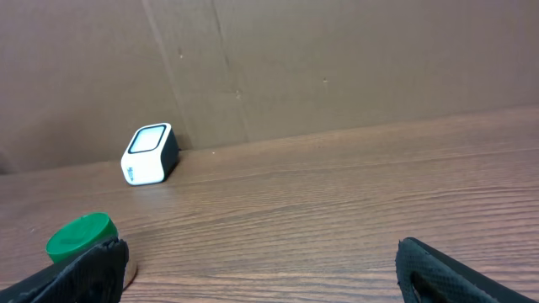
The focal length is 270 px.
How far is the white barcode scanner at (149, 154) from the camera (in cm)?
55.4
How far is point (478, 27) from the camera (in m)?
0.490
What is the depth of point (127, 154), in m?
0.561
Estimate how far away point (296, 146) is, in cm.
58.1
